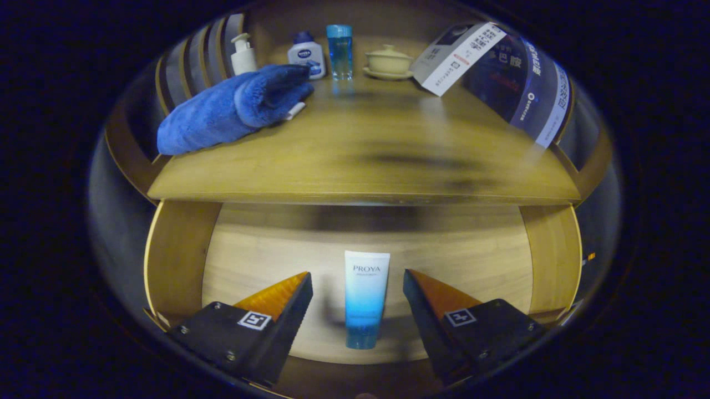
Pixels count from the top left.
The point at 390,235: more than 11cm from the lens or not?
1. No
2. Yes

2

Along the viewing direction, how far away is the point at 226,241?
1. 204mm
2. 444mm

1

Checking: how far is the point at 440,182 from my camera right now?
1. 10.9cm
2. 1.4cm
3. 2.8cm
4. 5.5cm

1

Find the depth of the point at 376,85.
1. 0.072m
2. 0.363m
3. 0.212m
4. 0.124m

3

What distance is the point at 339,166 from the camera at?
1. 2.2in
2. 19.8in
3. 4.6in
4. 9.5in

3

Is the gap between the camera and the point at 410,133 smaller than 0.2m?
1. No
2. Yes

2

